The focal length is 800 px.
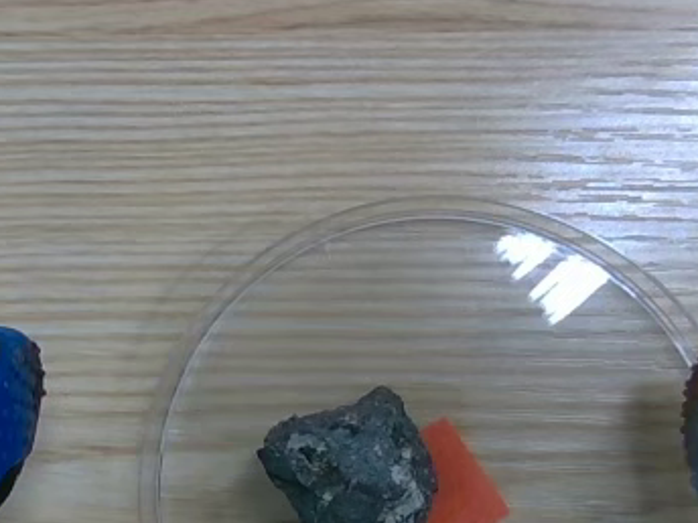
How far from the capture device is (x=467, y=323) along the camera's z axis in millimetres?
132

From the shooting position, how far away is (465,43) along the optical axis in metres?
0.143

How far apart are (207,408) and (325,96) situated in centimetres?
5.7

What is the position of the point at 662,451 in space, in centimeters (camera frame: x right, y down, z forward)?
(4.9, 3.0, 12.8)

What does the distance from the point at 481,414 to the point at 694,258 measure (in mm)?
43

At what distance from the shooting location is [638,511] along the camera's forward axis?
0.125 metres

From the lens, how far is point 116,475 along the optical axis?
12.8cm

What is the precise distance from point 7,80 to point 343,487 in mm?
95

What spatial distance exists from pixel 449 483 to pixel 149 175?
0.240ft

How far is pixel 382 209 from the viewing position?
137 millimetres

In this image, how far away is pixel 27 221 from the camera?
138mm

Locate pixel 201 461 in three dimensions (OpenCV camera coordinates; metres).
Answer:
(-0.024, 0.033, 0.128)

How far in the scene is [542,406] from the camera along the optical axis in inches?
5.06

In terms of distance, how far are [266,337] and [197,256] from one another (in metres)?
0.019

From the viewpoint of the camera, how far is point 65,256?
13.7 cm

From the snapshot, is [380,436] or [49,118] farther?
[49,118]

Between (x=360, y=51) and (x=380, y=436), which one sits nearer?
(x=380, y=436)

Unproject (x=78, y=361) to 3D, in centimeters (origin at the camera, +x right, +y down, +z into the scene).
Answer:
(-4.7, 1.7, 13.3)

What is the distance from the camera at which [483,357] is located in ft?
0.428

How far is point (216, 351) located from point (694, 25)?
96 millimetres

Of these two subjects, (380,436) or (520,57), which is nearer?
(380,436)
